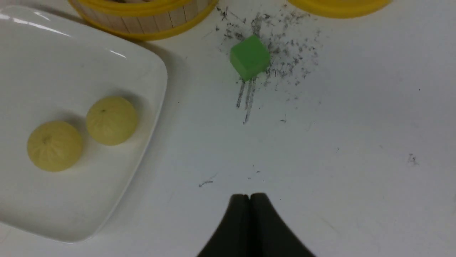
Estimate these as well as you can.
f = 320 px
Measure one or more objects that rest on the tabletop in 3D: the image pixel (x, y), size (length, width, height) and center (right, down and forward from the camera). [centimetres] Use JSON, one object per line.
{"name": "green cube", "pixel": [249, 57], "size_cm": [4.0, 3.9, 3.6], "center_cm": [2.5, -8.1, 39.7]}

